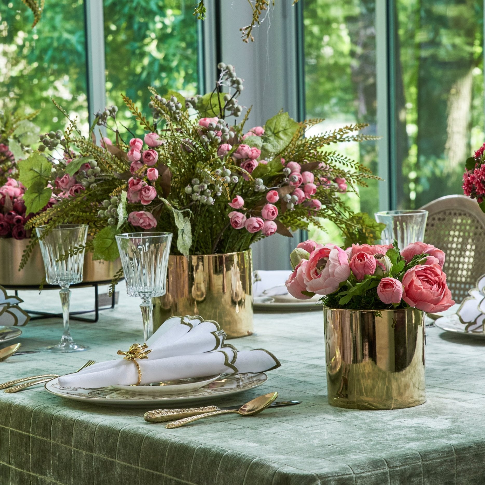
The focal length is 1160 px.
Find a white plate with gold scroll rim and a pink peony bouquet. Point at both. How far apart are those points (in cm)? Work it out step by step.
White plate with gold scroll rim: pixel (155, 401), depth ≈ 141.9 cm
Pink peony bouquet: pixel (371, 276), depth ≈ 139.7 cm
Difference across the image ≈ 30.5 cm
Depth difference = 141.9 − 139.7 = 2.2 cm
Total distance = √(difference across the image² + depth difference²) = √(30.5² + 2.2²) = 30.6 cm
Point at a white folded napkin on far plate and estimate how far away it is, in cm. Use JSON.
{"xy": [177, 358], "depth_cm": 149.9}
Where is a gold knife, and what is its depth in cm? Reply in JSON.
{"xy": [197, 410], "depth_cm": 138.6}
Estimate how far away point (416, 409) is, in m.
1.401
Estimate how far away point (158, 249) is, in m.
1.650
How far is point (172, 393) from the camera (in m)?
1.464
